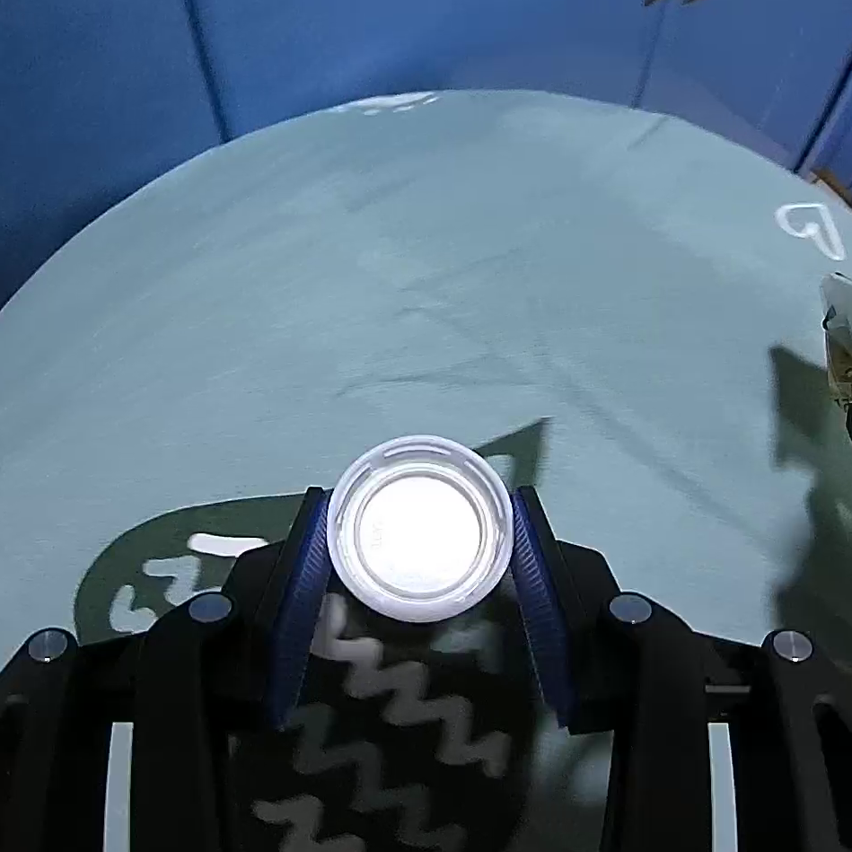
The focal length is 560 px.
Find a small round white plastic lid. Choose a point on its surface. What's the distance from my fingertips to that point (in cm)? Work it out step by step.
Where the fingertips would meet: at (418, 520), depth ~ 13.1 cm
Small round white plastic lid: at (419, 517), depth ~ 12.3 cm
Ahead = object depth - fingertip depth = 12.3 - 13.1 = -0.8 cm
Right of the fingertips ~ 0.0 cm
Down from the fingertips ~ -0.3 cm
Distance = sqrt(ahead**2 + right**2 + down**2) = sqrt((-0.8)**2 + 0.0**2 + (-0.3)**2) = 0.9 cm
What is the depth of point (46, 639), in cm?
6.3
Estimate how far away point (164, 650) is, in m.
0.065
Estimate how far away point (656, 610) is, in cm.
7.4
